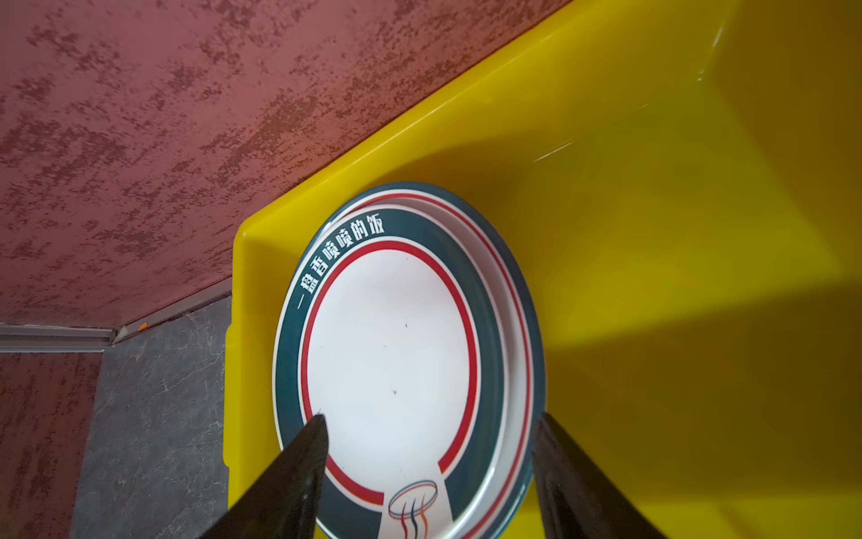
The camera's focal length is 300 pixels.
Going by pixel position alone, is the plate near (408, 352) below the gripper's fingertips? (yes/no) No
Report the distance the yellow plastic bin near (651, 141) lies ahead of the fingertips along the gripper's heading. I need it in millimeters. Around 152 mm
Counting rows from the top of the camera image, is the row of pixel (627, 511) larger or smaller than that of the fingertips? Larger
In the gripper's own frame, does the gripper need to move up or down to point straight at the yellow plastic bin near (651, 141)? Up
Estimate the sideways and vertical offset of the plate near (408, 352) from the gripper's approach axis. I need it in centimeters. Left 1.1 cm / down 3.4 cm
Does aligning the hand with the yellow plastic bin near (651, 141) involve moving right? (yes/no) Yes
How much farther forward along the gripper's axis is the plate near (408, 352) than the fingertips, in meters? Around 0.074 m
